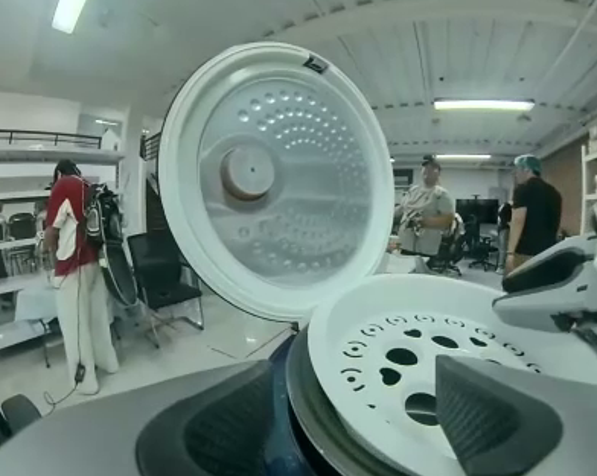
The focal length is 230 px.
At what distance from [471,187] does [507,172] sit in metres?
0.94

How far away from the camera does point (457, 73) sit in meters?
1.98

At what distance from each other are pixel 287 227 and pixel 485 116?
174.89 inches

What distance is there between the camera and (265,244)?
0.20m

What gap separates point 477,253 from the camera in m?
4.04

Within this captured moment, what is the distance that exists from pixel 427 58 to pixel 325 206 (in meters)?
2.87

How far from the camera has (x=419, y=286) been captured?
0.15 meters

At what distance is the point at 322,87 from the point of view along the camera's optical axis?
0.23 metres

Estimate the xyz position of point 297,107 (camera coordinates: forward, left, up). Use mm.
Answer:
(215, 5, 129)

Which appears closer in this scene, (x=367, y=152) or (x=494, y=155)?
(x=367, y=152)

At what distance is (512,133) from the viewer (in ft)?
9.84

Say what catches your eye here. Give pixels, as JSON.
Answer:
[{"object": "inner pot", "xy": [328, 437]}, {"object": "steamer tray", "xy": [405, 349]}]

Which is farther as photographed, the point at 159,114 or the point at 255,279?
the point at 159,114

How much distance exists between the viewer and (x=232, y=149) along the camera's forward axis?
17.6cm

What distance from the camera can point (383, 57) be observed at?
6.720 feet

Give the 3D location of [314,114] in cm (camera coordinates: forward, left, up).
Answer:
(22.7, -1.2, 12.9)

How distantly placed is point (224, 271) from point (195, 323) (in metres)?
2.54

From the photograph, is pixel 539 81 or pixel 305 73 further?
pixel 539 81
